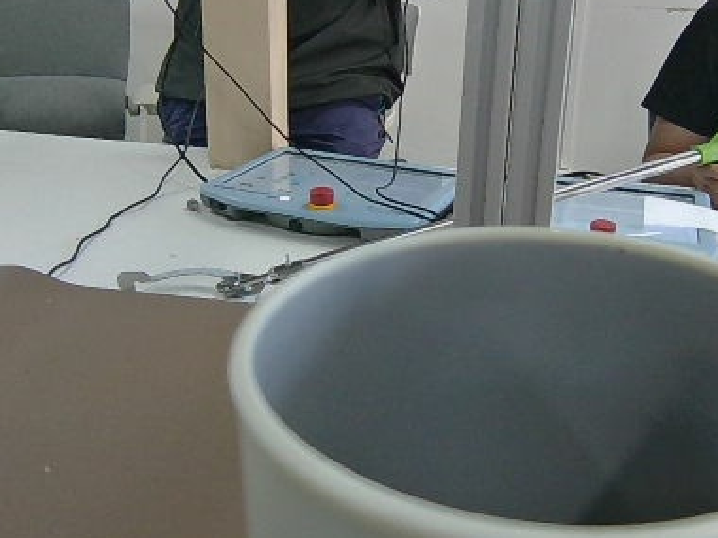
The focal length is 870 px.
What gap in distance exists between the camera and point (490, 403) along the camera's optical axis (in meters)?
0.158

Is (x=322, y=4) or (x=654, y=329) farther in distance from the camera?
(x=322, y=4)

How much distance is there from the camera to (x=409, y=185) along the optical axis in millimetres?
1105

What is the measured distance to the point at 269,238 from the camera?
1.011m

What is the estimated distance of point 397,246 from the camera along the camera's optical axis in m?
0.148

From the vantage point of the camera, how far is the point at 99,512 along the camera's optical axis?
1.422 ft

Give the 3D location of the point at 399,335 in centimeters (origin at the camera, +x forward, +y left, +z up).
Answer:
(15.2, -0.7, -1.1)

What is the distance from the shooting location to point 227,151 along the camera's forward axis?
1.243 m

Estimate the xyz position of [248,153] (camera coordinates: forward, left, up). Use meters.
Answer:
(1.241, 0.156, 0.163)

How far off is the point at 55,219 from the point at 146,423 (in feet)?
2.066

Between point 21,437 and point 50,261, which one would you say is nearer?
point 21,437

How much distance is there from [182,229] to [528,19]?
0.632 meters

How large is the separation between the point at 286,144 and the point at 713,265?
3.782 feet

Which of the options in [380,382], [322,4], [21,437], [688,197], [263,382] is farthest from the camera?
[322,4]

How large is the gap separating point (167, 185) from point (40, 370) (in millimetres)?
660

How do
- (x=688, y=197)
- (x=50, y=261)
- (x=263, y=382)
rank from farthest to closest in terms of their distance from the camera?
(x=688, y=197) > (x=50, y=261) > (x=263, y=382)

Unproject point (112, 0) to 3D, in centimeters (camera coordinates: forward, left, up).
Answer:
(223.5, 62.8, 68.5)

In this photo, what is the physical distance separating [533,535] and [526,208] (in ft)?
1.501

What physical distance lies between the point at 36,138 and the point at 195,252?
53.8 centimetres

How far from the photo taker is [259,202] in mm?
1036

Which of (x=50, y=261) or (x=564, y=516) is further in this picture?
(x=50, y=261)

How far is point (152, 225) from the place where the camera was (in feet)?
3.431

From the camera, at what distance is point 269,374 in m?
0.128
